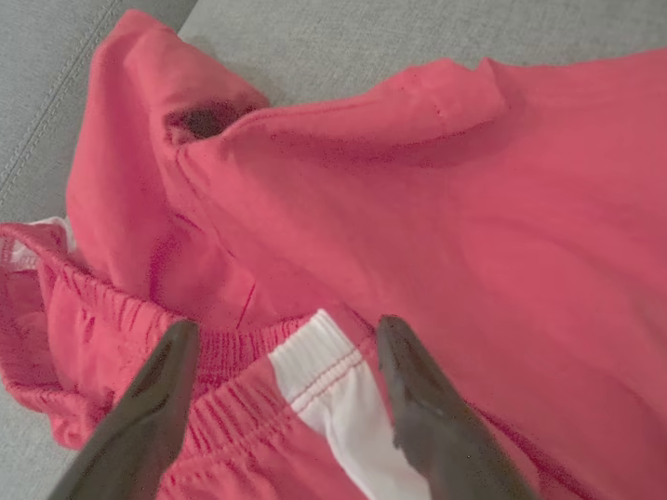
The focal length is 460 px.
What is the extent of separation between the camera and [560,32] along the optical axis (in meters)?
0.19

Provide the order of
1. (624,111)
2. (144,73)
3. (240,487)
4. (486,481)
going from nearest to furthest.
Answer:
(486,481) → (240,487) → (624,111) → (144,73)

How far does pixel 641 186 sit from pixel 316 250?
0.09 metres

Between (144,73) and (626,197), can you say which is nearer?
(626,197)

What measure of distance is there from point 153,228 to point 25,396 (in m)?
0.08

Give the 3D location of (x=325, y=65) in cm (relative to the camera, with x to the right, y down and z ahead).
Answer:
(-0.4, -8.3, 21.5)

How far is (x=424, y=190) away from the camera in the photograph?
0.521 feet

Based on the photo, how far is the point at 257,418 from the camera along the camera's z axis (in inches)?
4.64

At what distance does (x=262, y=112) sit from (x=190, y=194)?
3.3 cm

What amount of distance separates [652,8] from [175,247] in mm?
197

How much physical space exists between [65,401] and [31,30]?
336mm

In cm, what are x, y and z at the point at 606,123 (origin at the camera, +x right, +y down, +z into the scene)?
(8.0, -3.7, 14.5)

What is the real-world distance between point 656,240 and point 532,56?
90mm

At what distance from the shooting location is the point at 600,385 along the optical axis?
0.12 metres

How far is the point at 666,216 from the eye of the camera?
0.429ft

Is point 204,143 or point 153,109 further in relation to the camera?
point 153,109

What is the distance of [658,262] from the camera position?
0.13m

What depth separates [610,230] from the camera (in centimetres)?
13.8

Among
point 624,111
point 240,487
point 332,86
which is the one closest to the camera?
point 240,487

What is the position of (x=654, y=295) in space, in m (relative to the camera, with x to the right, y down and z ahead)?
(0.087, 0.012, 0.130)

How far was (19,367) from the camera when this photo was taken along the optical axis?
162 mm

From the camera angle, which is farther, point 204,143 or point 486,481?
point 204,143

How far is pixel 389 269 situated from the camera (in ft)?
0.43
